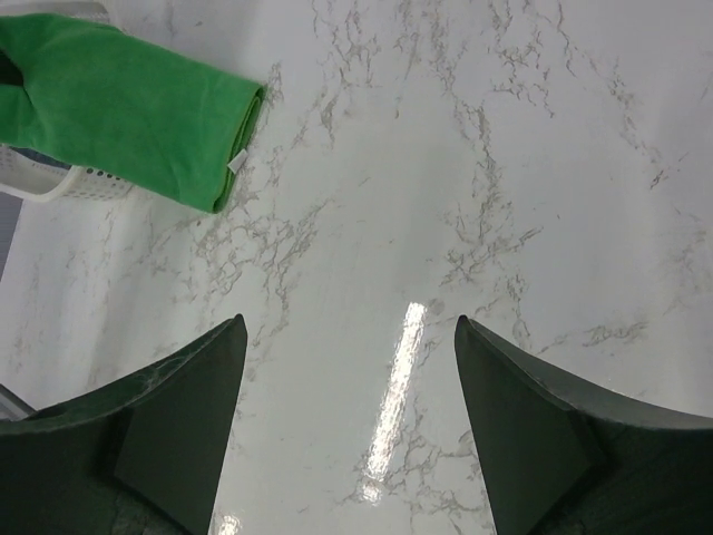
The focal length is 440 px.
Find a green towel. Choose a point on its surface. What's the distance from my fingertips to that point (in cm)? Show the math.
Where the fingertips would meet: pixel (348, 329), depth ≈ 14.9 cm
Green towel: pixel (123, 106), depth ≈ 44.1 cm
Ahead = object depth - fingertip depth = 44.1 - 14.9 = 29.2 cm
Right of the fingertips ≈ -23.5 cm
Down from the fingertips ≈ -18.6 cm
Total distance = √(ahead² + right² + down²) = √(29.2² + (-23.5)² + (-18.6)²) = 41.8 cm
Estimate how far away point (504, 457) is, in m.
0.103
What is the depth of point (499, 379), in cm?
10.6
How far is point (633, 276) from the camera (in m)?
0.287
